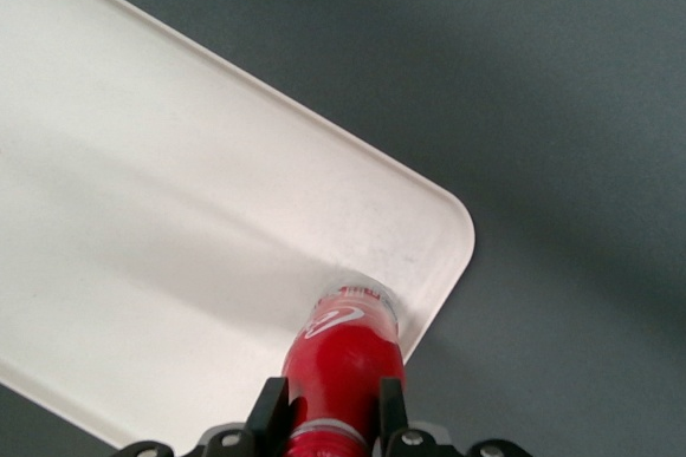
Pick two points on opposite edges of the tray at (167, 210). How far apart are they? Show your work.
Physical size: about 27.2 cm
Opposite edges: (47, 406), (244, 72)
Apparent size = sqrt((244 - 47)^2 + (406 - 72)^2) = 388 px
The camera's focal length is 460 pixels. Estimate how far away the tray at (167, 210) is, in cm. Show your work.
Distance = focal length * physical size / apparent size = 460 * 27.2 / 388 = 32.2 cm
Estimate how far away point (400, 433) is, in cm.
11.1
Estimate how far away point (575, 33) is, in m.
0.291
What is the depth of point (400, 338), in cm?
31.1
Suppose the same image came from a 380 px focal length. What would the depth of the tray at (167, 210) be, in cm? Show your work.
Distance = focal length * physical size / apparent size = 380 * 27.2 / 388 = 26.6 cm
